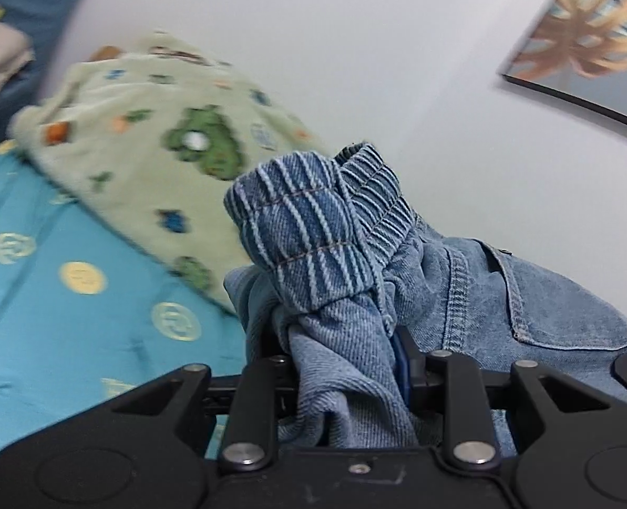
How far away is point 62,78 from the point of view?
37.99 inches

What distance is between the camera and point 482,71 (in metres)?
1.05

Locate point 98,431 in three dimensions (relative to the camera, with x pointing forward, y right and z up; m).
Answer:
(0.063, -0.043, -0.034)

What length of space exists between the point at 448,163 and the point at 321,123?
0.44 m

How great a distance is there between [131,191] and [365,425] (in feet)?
2.06

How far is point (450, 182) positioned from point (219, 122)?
0.63 m

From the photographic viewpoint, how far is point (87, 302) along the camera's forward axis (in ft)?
1.52

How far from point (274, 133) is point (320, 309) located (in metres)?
0.93

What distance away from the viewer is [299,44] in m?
1.08

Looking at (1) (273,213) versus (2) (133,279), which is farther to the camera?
(2) (133,279)

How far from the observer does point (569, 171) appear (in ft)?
2.27

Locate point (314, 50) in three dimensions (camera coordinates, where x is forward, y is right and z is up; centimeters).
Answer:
(110.1, -1.3, 63.4)

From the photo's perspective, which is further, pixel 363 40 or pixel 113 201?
pixel 363 40

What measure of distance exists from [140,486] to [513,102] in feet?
3.66

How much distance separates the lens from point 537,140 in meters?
0.79

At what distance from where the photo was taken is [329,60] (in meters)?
1.13

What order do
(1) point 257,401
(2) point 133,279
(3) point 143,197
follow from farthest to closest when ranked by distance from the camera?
(3) point 143,197
(2) point 133,279
(1) point 257,401

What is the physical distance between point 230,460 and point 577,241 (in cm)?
77.1

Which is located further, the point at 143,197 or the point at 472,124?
the point at 472,124

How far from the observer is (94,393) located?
0.36 meters

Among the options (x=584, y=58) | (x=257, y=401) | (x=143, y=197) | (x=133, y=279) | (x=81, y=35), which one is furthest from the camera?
(x=81, y=35)

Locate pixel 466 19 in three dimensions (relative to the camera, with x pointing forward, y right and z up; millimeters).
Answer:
(1093, 503, 812)

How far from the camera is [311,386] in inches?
3.92
